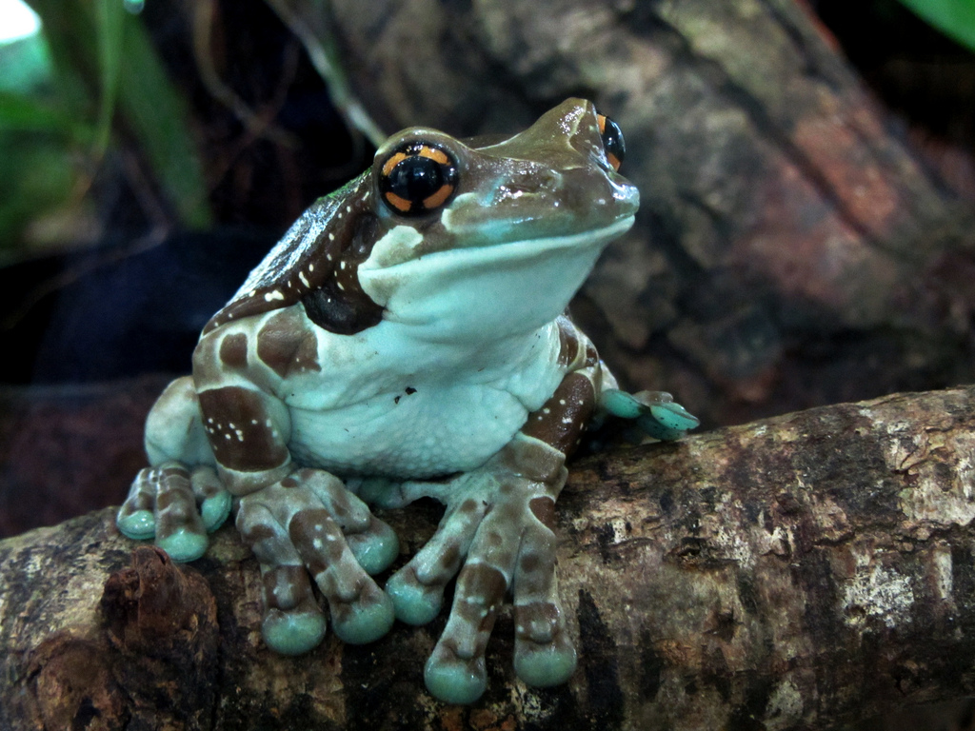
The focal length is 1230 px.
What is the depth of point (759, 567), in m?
0.120
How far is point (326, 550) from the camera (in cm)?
12.0
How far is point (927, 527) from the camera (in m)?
0.120
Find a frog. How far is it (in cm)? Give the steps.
Position in the image: (409, 396)
Endpoints: (273, 649), (570, 98)
Apparent size = √((570 − 273)² + (649 − 98)²) = 626 px
Physical size ≈ 6.2 cm
Depth = focal length × physical size ÷ apparent size = 1230 × 6.2 ÷ 626 = 12.2 cm
